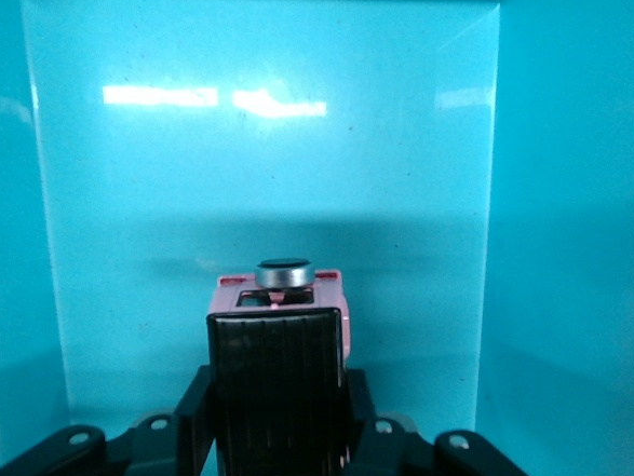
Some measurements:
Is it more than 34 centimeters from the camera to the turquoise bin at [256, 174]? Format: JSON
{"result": false}
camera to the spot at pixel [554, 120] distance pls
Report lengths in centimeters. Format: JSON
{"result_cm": 16.4}
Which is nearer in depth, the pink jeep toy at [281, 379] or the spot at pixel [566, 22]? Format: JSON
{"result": "pink jeep toy at [281, 379]"}
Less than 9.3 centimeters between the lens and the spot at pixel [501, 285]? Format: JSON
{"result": false}
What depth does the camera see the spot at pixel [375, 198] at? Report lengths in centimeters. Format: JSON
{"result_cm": 20.9}
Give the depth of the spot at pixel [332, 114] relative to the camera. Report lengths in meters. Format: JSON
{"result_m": 0.199}
